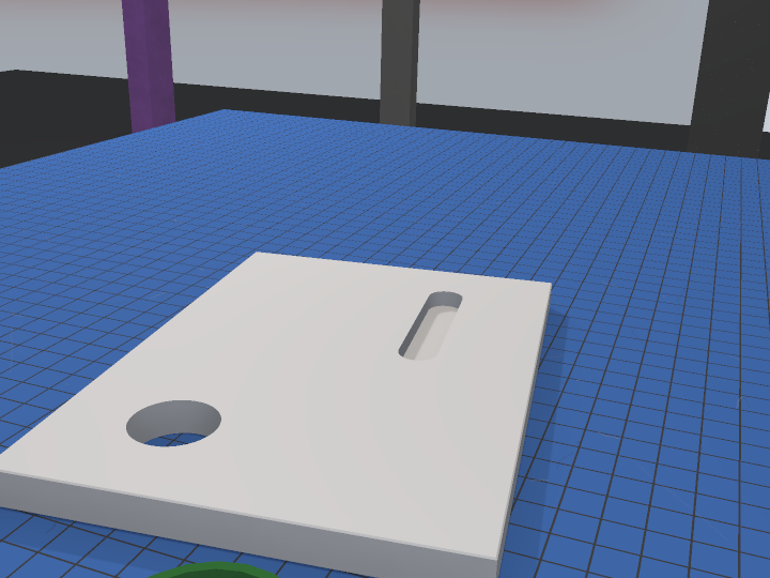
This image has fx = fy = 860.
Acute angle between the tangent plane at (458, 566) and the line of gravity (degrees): 0
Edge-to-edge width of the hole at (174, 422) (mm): 31
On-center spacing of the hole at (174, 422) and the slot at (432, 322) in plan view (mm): 127
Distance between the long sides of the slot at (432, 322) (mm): 16
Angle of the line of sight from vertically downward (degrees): 69
